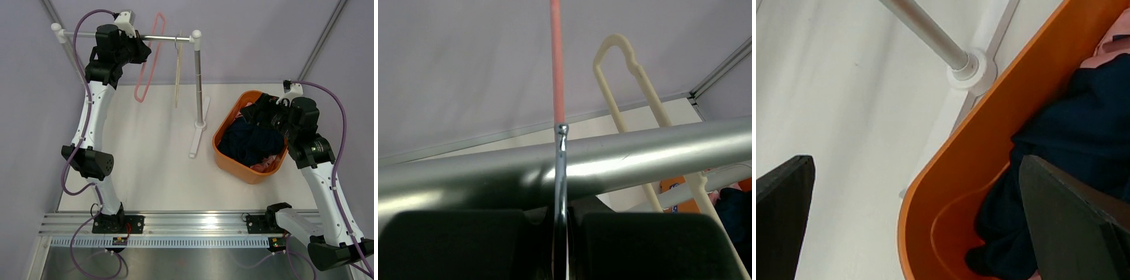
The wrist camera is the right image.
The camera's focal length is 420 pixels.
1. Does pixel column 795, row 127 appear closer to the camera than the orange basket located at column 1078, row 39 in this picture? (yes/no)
no
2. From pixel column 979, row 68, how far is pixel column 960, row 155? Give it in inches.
7.1 inches
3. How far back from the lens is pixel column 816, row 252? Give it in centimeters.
57.9 centimeters
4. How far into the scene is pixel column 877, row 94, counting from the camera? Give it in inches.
23.8 inches
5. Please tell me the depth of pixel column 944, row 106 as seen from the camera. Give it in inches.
20.8 inches
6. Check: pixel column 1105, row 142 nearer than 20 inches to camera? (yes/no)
yes
